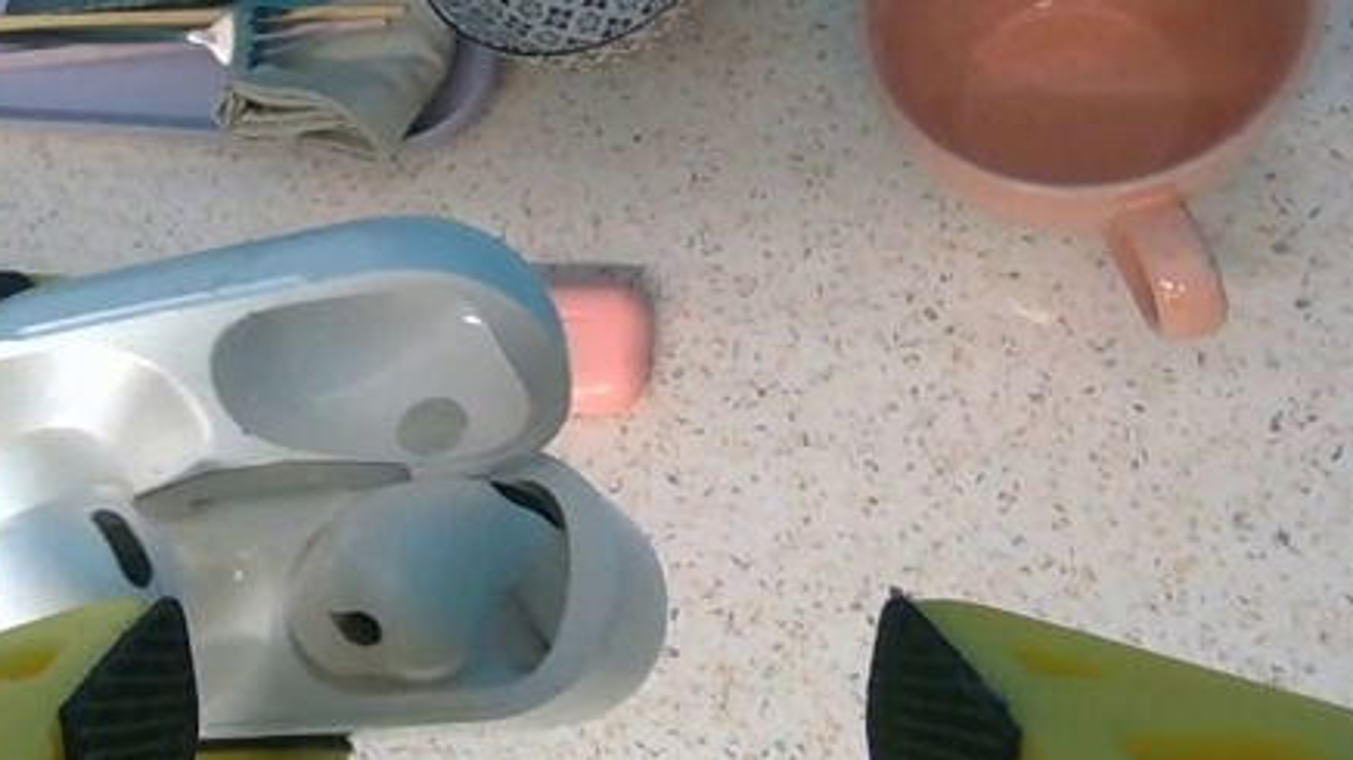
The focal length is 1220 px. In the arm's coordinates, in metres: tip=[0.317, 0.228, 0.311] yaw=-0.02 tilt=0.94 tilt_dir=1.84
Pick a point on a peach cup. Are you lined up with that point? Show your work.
Peach cup: pixel (1100, 44)
Spot straight below the gripper: (578, 671)
Offset right in the picture ≈ 0.090 m
Offset up in the picture ≈ 0.202 m
Picture right, in the arm's axes = (cos(yaw), sin(yaw)) = (cos(-0.02), sin(-0.02)) = (1.000, -0.020)
Picture up, in the arm's axes = (-sin(yaw), cos(yaw)) = (0.020, 1.000)
Move = offset right × picture right + offset up × picture up = 0.090 × (1.000, -0.020) + 0.202 × (0.020, 1.000) = (0.094, 0.200) m
New position = tip + move = (0.317, 0.228) + (0.094, 0.200) = (0.411, 0.428) m
Distance to move = √(0.094² + 0.200²) = 0.221 m
Lined up (within 0.02 m)? 0.221 ≥ 0.02, so no
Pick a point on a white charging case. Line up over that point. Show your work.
White charging case: pixel (302, 482)
Spot straight below the gripper: (578, 671)
Offset right in the picture ≈ -0.023 m
Offset up in the picture ≈ 0.017 m
Picture right, in the arm's axes = (cos(yaw), sin(yaw)) = (cos(-0.02), sin(-0.02)) = (1.000, -0.020)
Picture up, in the arm's axes = (-sin(yaw), cos(yaw)) = (0.020, 1.000)
Move = offset right × picture right + offset up × picture up = -0.023 × (1.000, -0.020) + 0.017 × (0.020, 1.000) = (-0.023, 0.017) m
New position = tip + move = (0.317, 0.228) + (-0.023, 0.017) = (0.294, 0.245) m
Distance to move = √((-0.023)² + 0.017²) = 0.029 m
Lined up before the move (within 0.02 m)? 0.029 ≥ 0.02, so no
